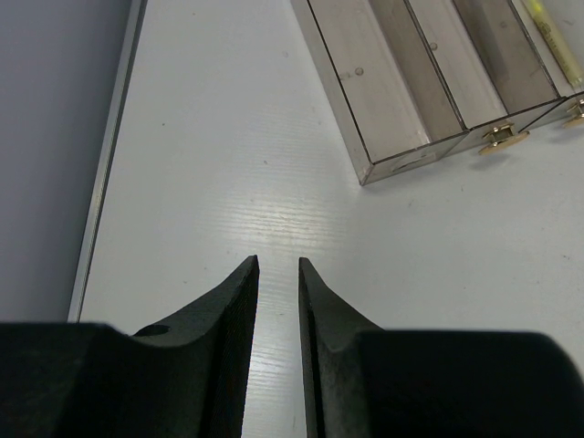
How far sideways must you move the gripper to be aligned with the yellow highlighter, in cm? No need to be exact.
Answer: 26 right
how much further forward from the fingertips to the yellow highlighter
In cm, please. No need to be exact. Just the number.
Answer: 28
